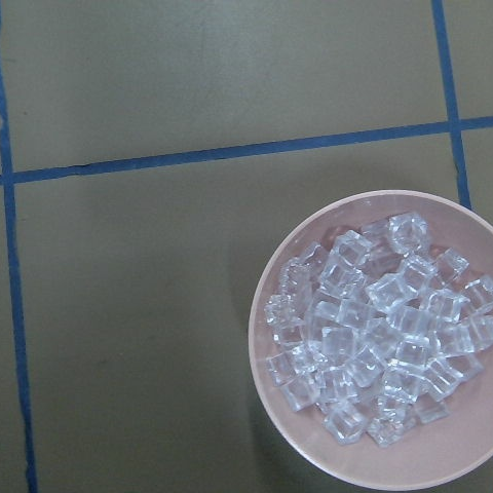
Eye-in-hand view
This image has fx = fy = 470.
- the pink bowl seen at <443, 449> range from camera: 34cm
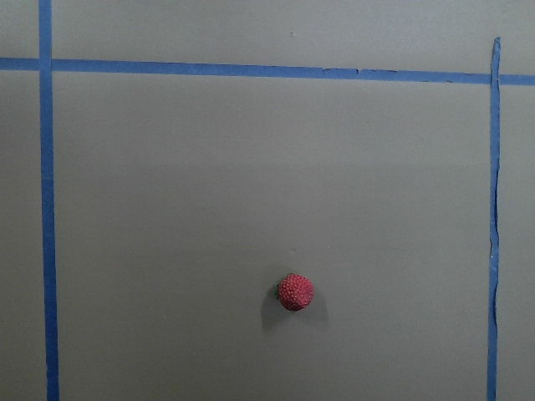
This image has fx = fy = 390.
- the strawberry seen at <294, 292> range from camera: 32cm
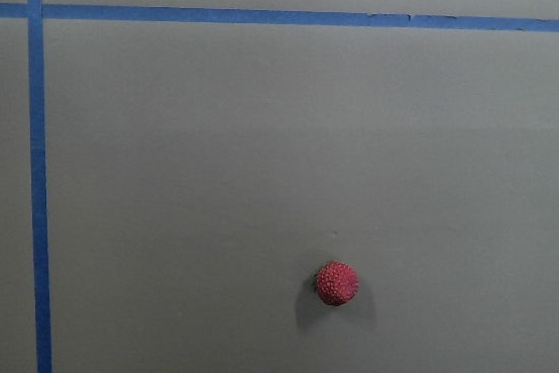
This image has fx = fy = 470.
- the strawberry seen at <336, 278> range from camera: 32cm
